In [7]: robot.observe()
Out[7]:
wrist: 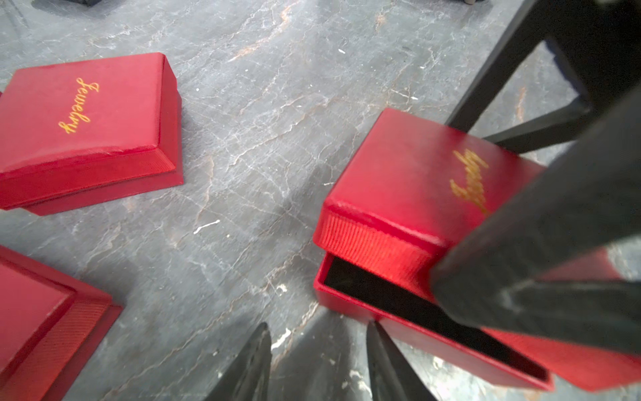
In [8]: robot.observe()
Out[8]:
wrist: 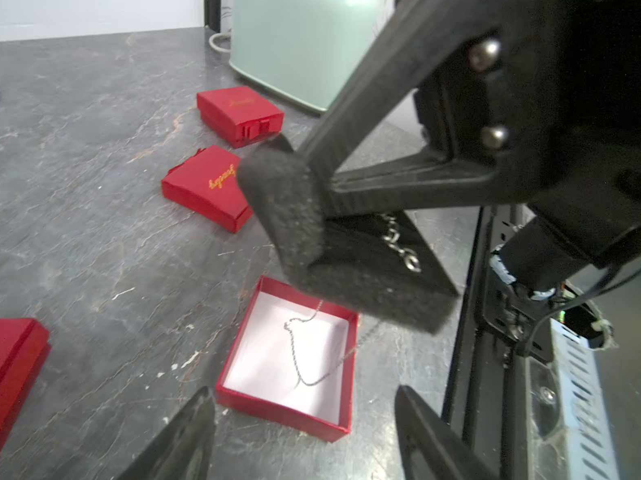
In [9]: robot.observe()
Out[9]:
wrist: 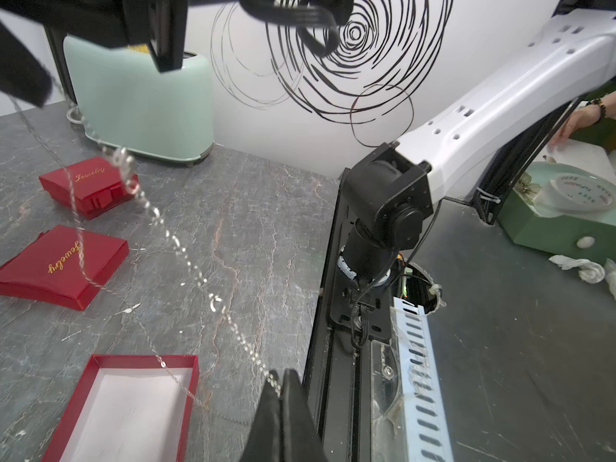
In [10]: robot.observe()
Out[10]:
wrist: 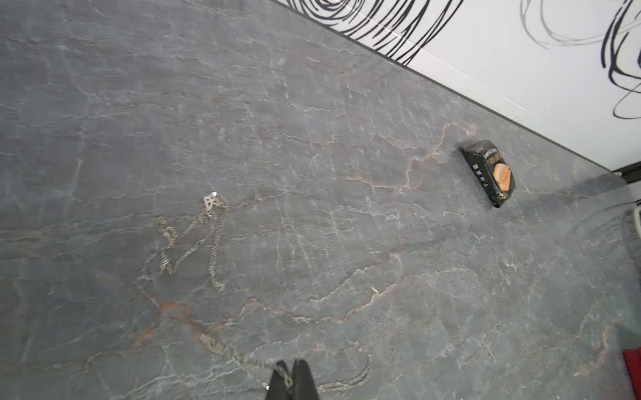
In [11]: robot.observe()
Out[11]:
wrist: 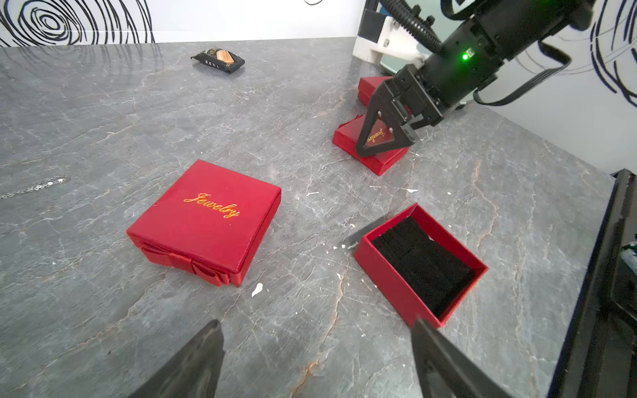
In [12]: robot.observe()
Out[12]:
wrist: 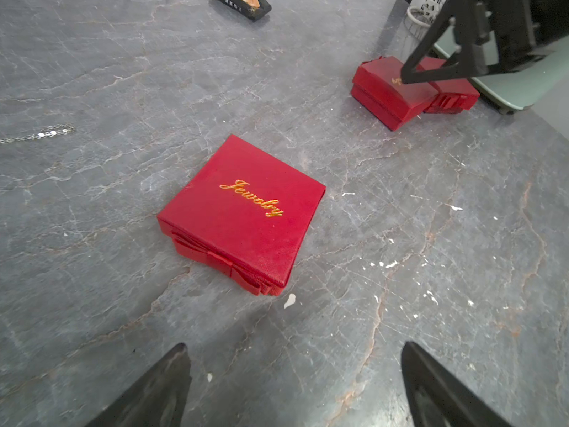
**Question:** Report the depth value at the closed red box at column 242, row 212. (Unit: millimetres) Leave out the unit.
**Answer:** 157

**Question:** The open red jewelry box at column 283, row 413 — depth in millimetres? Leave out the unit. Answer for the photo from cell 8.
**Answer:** 166

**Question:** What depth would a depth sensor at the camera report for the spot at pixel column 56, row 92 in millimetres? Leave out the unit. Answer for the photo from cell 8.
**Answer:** 334

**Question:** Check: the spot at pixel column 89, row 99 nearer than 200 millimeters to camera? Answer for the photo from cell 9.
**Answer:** no

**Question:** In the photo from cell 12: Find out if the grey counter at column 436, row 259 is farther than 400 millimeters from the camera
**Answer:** no

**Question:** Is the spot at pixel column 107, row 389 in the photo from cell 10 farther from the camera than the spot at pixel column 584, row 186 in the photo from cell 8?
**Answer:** yes

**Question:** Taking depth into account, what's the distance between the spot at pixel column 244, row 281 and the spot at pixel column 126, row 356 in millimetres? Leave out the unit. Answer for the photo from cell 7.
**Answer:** 59

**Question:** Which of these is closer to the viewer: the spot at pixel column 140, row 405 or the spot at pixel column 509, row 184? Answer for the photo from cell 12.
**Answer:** spot at pixel column 140, row 405

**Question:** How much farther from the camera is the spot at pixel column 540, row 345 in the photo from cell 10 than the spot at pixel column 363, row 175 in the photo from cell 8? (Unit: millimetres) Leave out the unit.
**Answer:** 219

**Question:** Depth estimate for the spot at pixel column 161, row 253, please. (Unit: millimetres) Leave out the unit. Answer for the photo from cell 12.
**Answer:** 169

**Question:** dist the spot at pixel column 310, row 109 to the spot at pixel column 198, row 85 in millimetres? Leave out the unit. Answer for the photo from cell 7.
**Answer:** 99

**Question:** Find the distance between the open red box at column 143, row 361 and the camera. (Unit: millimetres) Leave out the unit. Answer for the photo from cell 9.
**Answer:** 212

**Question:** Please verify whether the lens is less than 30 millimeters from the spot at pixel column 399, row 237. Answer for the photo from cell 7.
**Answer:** no

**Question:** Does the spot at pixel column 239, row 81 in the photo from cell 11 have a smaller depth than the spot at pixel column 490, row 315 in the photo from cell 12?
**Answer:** no

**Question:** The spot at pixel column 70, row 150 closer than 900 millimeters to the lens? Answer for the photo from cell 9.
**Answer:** yes

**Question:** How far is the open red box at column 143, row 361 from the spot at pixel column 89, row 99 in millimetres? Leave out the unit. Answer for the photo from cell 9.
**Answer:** 431

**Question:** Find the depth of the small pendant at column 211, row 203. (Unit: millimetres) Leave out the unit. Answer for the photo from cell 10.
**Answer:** 184

